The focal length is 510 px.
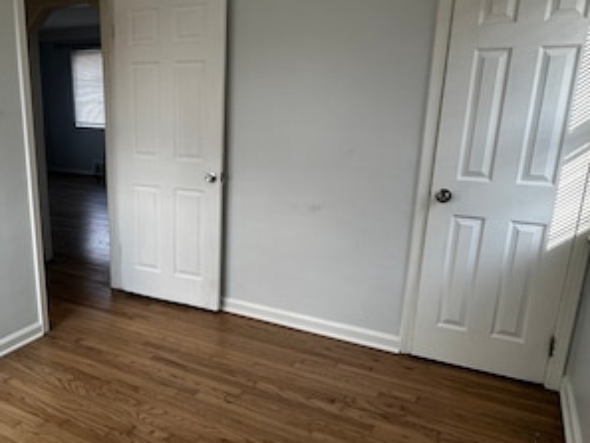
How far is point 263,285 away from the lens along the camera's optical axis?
10.5 feet

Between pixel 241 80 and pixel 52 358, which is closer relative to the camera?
pixel 52 358

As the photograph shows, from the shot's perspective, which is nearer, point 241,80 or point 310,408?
point 310,408

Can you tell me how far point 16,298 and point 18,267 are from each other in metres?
0.18

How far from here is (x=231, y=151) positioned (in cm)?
308

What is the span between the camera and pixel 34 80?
3.55 metres

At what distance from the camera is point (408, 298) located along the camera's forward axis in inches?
115

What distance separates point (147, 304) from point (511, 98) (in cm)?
237

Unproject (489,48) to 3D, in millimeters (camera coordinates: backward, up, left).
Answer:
(-2564, 773, -820)

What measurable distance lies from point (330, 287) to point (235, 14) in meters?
1.65

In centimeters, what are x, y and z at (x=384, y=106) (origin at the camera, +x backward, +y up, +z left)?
(-276, 58, -41)

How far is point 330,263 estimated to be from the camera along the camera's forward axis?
3.03 meters

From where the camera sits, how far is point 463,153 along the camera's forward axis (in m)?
2.68

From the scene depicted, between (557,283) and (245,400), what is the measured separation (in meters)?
1.54

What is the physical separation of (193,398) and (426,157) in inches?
64.4

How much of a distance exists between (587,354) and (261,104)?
191cm

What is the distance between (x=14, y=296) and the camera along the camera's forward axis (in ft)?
8.32

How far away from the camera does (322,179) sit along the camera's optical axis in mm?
2937

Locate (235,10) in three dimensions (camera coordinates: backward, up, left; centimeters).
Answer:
(-289, 119, 37)

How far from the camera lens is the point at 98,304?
325 centimetres

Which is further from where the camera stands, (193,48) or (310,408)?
(193,48)
